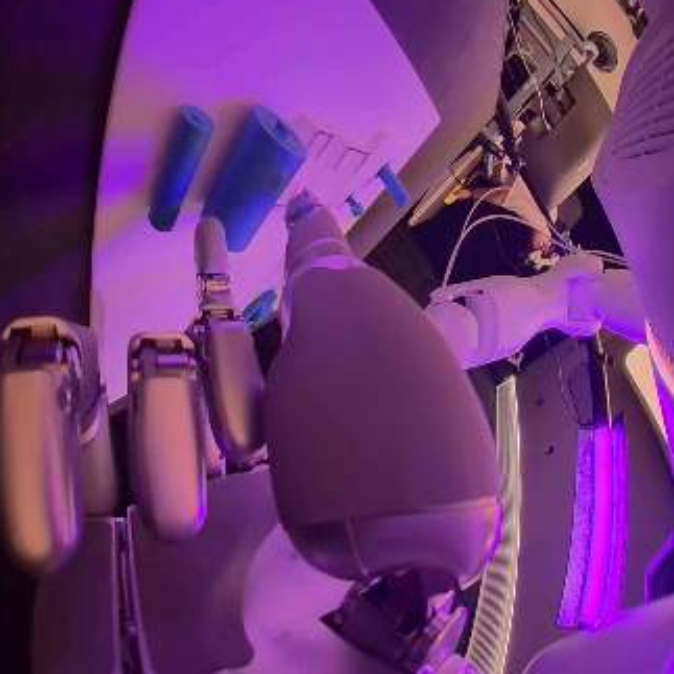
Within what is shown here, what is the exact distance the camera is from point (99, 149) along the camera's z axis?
0.231 feet

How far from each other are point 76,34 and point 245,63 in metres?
0.068

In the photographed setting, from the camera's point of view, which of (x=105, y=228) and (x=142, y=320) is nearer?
(x=105, y=228)

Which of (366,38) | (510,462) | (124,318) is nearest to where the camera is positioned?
(366,38)

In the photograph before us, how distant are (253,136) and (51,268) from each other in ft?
0.372

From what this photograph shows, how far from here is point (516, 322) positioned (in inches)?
16.24

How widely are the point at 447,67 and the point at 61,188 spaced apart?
324 mm

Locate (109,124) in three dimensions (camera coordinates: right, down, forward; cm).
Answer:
(-7.7, -6.1, 6.5)

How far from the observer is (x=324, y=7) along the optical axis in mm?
92

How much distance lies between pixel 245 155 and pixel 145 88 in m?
0.052

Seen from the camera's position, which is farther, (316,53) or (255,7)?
(316,53)

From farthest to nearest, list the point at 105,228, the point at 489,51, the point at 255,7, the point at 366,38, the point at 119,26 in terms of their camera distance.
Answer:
1. the point at 489,51
2. the point at 366,38
3. the point at 105,228
4. the point at 255,7
5. the point at 119,26

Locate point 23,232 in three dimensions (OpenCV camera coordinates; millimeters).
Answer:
(-124, -32, 62)

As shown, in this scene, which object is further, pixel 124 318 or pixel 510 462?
pixel 510 462

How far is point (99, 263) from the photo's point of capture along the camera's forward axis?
0.108m

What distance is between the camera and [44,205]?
0.210 feet

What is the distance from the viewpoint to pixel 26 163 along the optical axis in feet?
0.156

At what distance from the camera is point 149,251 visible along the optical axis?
0.135 meters

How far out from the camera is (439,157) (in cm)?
51.3

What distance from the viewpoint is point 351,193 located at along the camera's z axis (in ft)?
0.951

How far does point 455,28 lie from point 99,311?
1.096 ft

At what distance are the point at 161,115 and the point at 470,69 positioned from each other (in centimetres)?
35.7

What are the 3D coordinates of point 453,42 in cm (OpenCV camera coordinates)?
(12.2, -20.8, 19.6)
